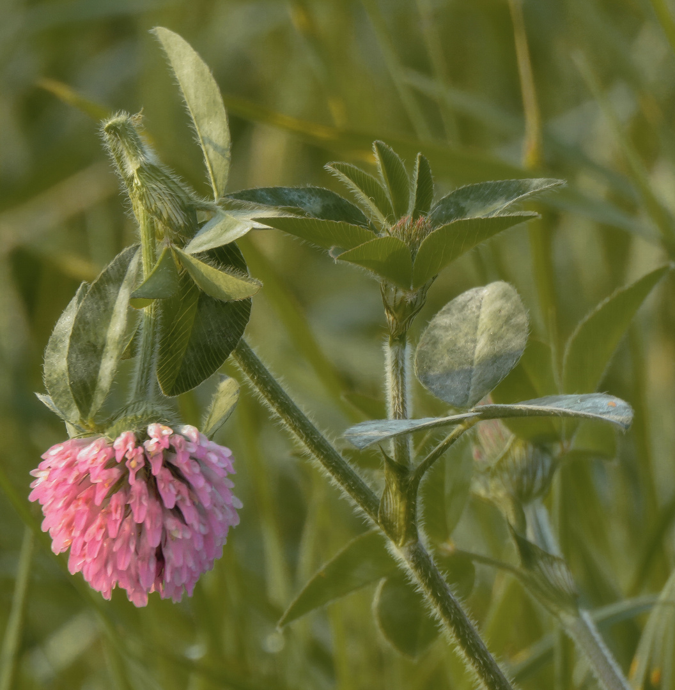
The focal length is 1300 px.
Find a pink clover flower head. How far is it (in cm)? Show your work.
Pixel: (139, 508)
Edge pixels: (31, 500), (238, 517)
Apparent size = √((238 - 31)² + (517 - 500)²) = 208 px
Real size ≈ 2.7 cm
Depth = focal length · real size / apparent size = 1300 · 2.7 / 208 = 16.9 cm
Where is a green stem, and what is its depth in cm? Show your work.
Pixel: (147, 319)
Edge pixels: (139, 204), (146, 398)
Apparent size = √((146 - 139)² + (398 - 204)²) = 194 px
Real size ≈ 2.6 cm
Depth = focal length · real size / apparent size = 1300 · 2.6 / 194 = 17.4 cm
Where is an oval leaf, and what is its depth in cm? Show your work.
Pixel: (102, 332)
Edge pixels: (81, 417), (127, 248)
Apparent size = √((127 - 81)² + (417 - 248)²) = 175 px
Real size ≈ 2.3 cm
Depth = focal length · real size / apparent size = 1300 · 2.3 / 175 = 17.1 cm
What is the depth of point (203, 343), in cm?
17.3
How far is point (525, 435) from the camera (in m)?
0.195
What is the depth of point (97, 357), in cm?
16.9
